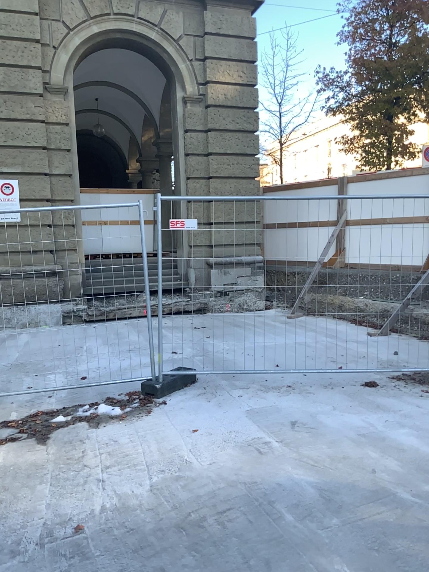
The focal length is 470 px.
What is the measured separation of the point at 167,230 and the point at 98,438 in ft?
6.81

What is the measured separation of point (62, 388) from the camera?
15.9ft

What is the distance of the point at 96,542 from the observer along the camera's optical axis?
2.47 m

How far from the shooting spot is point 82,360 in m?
4.93

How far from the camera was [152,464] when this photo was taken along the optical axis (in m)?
3.31

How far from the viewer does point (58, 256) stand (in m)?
4.70

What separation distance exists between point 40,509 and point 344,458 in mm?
1974

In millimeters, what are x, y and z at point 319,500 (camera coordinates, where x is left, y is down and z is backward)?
(-609, 1270, -2729)

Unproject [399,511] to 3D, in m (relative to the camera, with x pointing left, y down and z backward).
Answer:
(-1.02, 1.27, -2.61)

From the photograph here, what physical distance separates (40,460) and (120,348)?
1600 millimetres

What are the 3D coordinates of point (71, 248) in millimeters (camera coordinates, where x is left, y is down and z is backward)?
(1413, -315, -4719)

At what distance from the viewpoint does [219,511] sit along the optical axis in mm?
2674

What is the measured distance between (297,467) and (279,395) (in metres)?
1.47

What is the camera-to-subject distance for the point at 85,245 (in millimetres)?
4742

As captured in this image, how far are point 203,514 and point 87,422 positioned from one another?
1.85 metres

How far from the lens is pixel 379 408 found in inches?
164

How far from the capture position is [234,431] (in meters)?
3.79

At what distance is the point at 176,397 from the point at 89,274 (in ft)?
4.91
